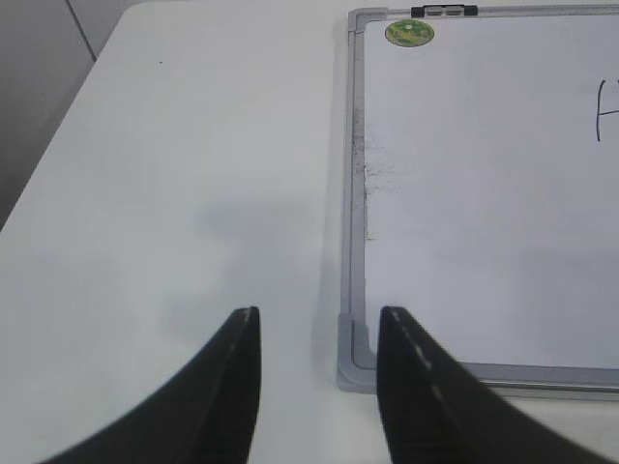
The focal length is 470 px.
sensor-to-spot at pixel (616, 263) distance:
35.4cm.
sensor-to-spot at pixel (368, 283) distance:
35.8cm.
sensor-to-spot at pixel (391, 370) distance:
10.1cm.
